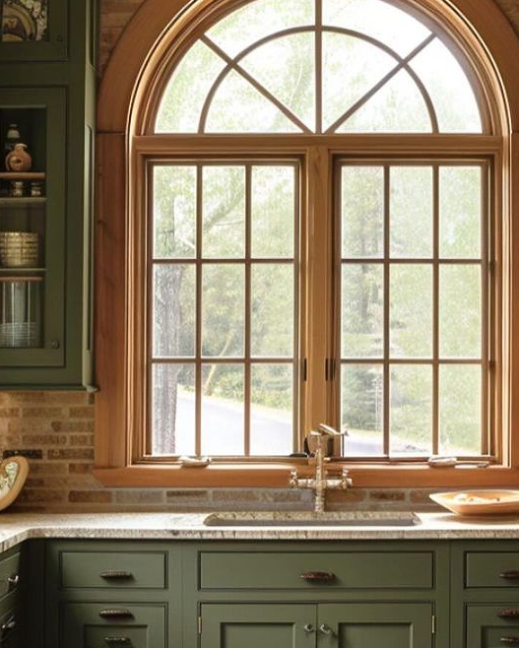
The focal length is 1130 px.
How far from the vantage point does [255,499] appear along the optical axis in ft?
14.1

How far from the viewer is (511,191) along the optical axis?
4304 millimetres

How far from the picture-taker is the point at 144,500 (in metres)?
4.32

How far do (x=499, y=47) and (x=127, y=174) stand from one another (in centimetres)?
151

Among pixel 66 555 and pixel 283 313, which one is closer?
pixel 66 555

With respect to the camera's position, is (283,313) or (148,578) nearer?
(148,578)

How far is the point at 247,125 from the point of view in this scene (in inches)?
176

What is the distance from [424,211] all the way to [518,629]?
165 centimetres

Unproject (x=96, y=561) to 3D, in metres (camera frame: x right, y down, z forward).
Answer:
(-0.54, 0.79, 3.74)

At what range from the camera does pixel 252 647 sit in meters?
3.70

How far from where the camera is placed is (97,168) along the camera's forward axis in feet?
14.3

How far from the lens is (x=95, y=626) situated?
3.73m

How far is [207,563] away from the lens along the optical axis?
146 inches

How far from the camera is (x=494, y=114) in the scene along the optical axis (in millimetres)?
4402

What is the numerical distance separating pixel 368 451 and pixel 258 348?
590mm

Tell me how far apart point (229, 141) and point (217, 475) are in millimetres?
1291

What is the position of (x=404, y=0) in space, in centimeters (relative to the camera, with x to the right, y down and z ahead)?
(57, -127, 449)

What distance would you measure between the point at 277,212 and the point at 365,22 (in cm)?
84

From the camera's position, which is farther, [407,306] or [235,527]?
[407,306]

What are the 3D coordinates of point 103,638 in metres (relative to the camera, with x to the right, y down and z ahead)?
(-0.51, 1.04, 3.73)

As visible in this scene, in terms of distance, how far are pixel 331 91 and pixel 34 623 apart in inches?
90.1
